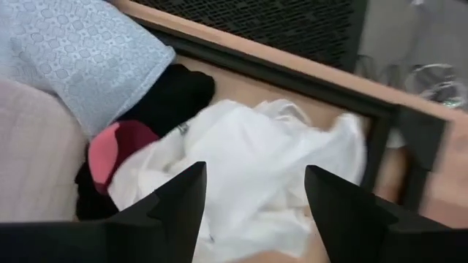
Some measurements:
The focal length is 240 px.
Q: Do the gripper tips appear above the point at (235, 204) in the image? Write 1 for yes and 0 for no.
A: 1.
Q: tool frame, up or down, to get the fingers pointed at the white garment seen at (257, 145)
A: Down.
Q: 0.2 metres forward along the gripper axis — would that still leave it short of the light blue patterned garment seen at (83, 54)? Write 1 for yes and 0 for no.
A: 0
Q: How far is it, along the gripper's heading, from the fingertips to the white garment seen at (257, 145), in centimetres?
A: 9.8 centimetres.
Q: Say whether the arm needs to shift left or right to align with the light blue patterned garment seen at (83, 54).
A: Left.
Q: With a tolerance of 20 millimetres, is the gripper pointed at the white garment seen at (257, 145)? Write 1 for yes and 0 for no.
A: 0
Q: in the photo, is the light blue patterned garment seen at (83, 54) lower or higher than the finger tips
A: Higher.
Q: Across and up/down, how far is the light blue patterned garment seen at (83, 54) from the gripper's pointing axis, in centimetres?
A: Left 13.2 centimetres / up 4.8 centimetres.
